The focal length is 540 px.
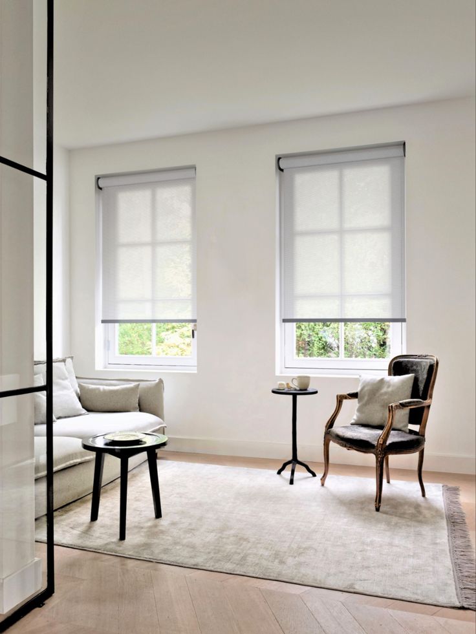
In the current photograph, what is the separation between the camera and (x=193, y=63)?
12.6 ft

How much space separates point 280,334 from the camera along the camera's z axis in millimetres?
5086

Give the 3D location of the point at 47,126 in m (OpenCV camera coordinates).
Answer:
(-0.88, -0.88, 2.48)

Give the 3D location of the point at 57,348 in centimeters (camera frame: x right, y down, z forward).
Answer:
(-185, 32, 554)

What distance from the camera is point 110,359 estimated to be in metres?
5.71

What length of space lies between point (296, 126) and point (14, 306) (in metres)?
3.48

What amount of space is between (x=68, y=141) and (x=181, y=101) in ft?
5.06

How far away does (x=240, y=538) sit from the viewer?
9.95 ft

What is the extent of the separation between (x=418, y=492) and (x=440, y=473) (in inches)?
26.5

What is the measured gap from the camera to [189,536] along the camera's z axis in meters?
3.04

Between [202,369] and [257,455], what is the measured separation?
0.96 metres

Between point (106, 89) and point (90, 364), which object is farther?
point (90, 364)

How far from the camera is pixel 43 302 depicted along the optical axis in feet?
8.07

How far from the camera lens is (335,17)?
3.30 metres

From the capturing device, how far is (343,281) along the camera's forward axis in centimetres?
484

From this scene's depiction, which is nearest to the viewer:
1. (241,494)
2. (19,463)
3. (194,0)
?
(19,463)

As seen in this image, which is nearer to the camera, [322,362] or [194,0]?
[194,0]

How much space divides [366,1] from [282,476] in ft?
11.0

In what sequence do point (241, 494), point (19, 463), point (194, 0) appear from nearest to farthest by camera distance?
point (19, 463), point (194, 0), point (241, 494)

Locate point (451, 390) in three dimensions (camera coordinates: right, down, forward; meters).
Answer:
(1.77, 0.60, 4.46)

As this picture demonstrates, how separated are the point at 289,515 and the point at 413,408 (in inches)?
48.9

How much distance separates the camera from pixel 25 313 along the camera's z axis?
236 cm

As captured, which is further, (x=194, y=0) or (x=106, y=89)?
(x=106, y=89)
